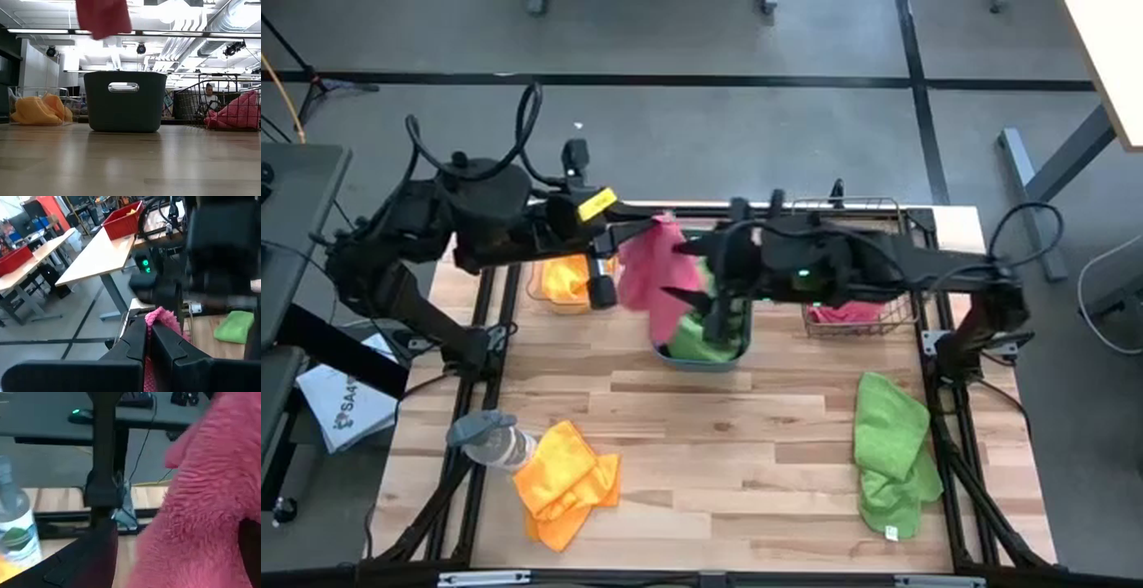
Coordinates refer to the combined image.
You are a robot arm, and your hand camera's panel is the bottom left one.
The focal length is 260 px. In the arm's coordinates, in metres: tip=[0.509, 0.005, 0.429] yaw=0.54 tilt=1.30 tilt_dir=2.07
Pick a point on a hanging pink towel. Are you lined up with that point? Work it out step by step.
Hanging pink towel: at (233, 478)
Spot straight below the gripper: (176, 550)
Offset right in the image ≈ 0.020 m
Offset up in the image ≈ 0.016 m
Image right, in the arm's axes = (cos(yaw), sin(yaw)) = (cos(0.54), sin(0.54)) = (0.858, 0.514)
Image up, in the arm's axes = (-sin(yaw), cos(yaw)) = (-0.514, 0.858)
Move = offset right × image right + offset up × image up = 0.020 × (0.858, 0.514) + 0.016 × (-0.514, 0.858) = (0.009, 0.024) m
Target = tip + move = (0.509, 0.005) + (0.009, 0.024) = (0.518, 0.029) m
Length of the move = √(0.009² + 0.024²) = 0.026 m
Lined up (within 0.02 m)? 0.026 ≥ 0.02, so no
